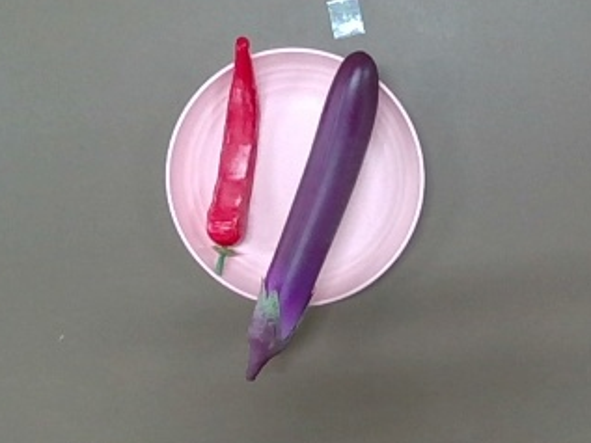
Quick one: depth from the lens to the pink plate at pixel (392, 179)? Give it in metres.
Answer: Maybe 0.551 m.
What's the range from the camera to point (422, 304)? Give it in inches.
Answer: 22.7 in from the camera.
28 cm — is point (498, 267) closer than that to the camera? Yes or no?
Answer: no
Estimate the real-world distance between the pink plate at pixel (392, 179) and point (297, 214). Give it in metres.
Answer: About 0.078 m, straight-line.
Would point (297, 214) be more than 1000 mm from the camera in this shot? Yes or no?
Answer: no
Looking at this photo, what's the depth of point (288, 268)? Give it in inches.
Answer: Estimated at 21.5 in.
